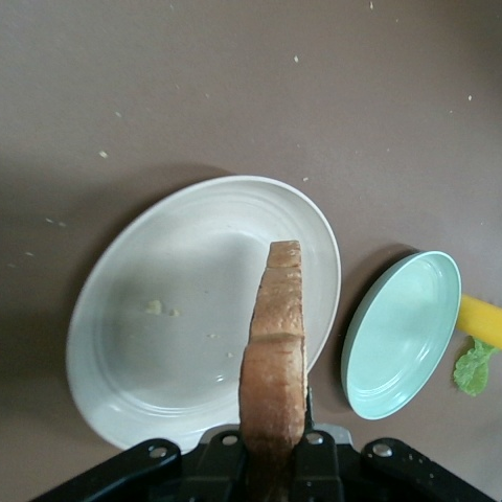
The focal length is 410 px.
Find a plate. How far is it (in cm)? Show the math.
Pixel: (162, 314)
Opposite edges: (75, 402), (325, 218)
Size in the image = sqrt((325 - 75)^2 + (402 - 218)^2) = 310 px
Actual size ≈ 19.7 cm
Distance from the camera = focal length * actual size / size in the image = 410 * 19.7 / 310 = 26.1 cm
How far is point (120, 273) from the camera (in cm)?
21.9
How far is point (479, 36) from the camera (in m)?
0.402
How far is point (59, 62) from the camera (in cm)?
18.6
